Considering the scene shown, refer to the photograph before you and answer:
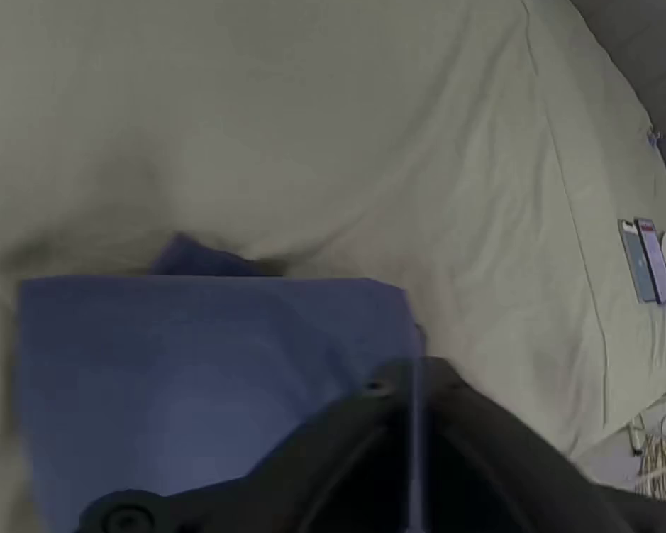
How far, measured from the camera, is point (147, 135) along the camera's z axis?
24.6cm

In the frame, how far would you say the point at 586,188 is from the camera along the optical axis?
552 millimetres

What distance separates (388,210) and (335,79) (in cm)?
13.6

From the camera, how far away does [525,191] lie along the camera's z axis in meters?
0.453

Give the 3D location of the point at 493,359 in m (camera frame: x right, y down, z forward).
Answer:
(0.140, 0.089, 0.342)

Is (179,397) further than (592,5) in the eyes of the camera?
No

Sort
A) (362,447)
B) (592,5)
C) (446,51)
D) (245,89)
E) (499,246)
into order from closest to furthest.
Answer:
1. (362,447)
2. (245,89)
3. (499,246)
4. (446,51)
5. (592,5)

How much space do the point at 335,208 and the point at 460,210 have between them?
145 mm

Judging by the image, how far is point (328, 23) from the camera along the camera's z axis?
368 mm

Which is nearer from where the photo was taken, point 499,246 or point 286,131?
point 286,131

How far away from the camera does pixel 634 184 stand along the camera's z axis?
0.675 m

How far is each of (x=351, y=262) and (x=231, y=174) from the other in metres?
0.106

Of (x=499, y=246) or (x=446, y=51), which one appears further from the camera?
(x=446, y=51)

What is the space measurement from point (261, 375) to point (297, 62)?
0.872ft

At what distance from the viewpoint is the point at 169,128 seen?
255 mm

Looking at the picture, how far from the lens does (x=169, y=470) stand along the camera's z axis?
0.590 feet

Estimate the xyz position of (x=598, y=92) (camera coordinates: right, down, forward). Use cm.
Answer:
(62.5, -40.0, 74.8)

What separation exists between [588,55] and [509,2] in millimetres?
343

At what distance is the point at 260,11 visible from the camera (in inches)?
12.82

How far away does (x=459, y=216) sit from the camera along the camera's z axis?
0.376 m

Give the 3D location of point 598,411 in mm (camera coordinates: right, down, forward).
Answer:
(302, 191, 397)

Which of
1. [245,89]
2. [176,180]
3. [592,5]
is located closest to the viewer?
[176,180]

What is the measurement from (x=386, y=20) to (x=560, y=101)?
0.405 meters
